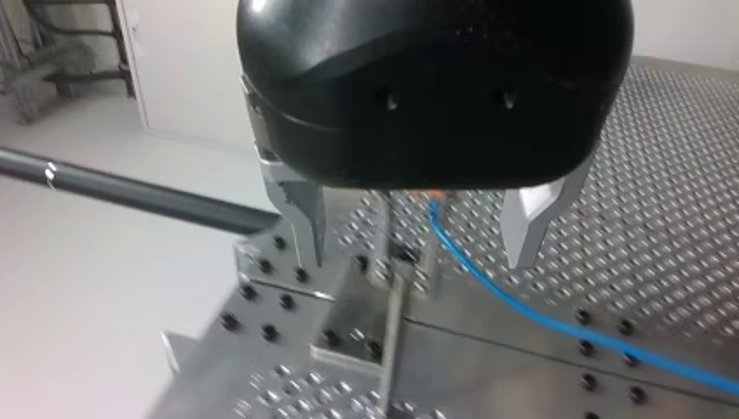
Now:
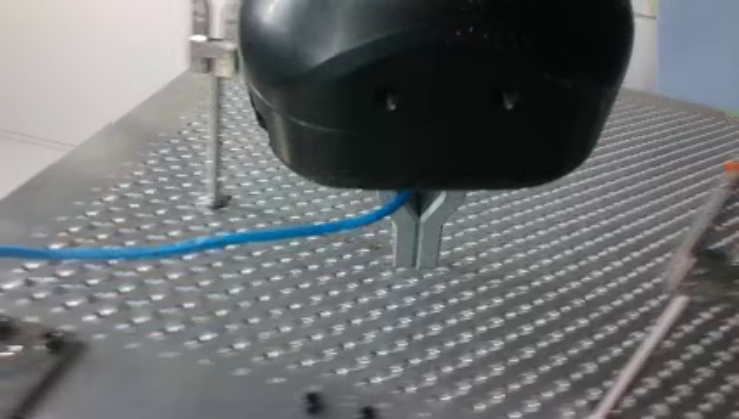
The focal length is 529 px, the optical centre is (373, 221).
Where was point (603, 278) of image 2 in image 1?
out of view
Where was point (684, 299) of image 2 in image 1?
out of view
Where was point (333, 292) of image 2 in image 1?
[561, 245]
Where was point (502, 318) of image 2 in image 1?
[696, 265]
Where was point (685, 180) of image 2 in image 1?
out of view
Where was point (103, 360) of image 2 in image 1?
[428, 284]
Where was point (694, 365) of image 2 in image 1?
out of view
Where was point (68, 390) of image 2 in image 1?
[416, 301]
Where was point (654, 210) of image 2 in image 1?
out of view
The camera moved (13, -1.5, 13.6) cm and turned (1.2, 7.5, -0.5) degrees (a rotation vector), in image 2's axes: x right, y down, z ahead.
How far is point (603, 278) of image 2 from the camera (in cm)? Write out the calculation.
Match in image 1: out of view, so can't triangulate
Depth by eye: about 41.2 cm
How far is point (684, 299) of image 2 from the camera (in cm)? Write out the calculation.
Match in image 1: out of view, so can't triangulate
Depth by eye: about 24.3 cm
